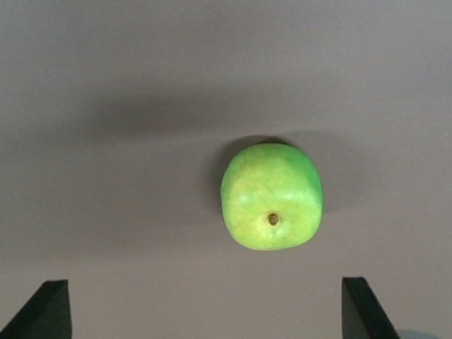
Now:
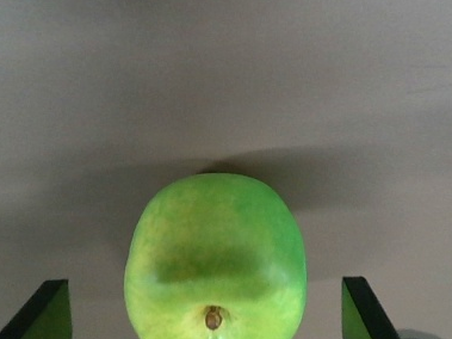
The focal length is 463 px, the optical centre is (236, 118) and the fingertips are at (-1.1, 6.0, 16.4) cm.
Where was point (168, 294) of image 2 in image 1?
[251, 203]
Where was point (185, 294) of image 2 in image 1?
[260, 203]
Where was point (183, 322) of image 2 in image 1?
[257, 220]
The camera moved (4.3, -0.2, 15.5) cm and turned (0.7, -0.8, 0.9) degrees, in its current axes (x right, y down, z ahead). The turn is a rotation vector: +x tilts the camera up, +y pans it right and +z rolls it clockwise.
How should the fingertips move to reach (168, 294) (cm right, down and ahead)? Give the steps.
In image 1: (251, 203)
Lens distortion: small
Without the rotation = (251, 203) rotated by (-0.7, 0.8, -0.9) degrees = (259, 209)
Disparity in x = 259 − 168 = 91 px
Pixels from centre = 259 − 236 = 23 px
Depth = (focal length × move right − pixels from centre × move ahead) / disparity = (463 × 4.3 − 23 × 15.5) / 91 = (1990.9 − 356.5) / 91 = 1634.4 / 91 = 18.0 cm
Right of the camera = (x − centre x) × depth / focal length = (168 − 236) × 18.0 / 463 = -2.6 cm
Down from the camera = (y − centre y) × depth / focal length = (294 − 118) × 18.0 / 463 = 6.8 cm
Offset = (right, down, depth) − fingertips = (-2.6, 6.8, 18.0) − (-1.1, 6.0, 16.4) = (-1.5, 0.8, 1.6) cm
Between the fingers? maybe
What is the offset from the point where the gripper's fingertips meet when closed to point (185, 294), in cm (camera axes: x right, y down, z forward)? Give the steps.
In image 1: (260, 203)
Lens distortion: small
Without the rotation = (260, 203) rotated by (-0.7, 0.8, -0.9) degrees = (268, 208)
Disparity in y = 208 − 294 = -86 px
Pixels from centre = 208 − 118 = 90 px
Depth = (focal length × move down − pixels from centre × move ahead) / disparity = (463 × (-0.2) − 90 × 15.5) / (-86) = (-92.6 − 1395) / (-86) = -1487.6 / (-86) = 17.3 cm
Right of the camera = (x − centre x) × depth / focal length = (185 − 236) × 17.3 / 463 = -1.9 cm
Down from the camera = (y − centre y) × depth / focal length = (294 − 118) × 17.3 / 463 = 6.6 cm
Offset = (right, down, depth) − fingertips = (-1.9, 6.6, 17.3) − (-1.1, 6.0, 16.4) = (-0.8, 0.6, 0.9) cm
Between the fingers? maybe
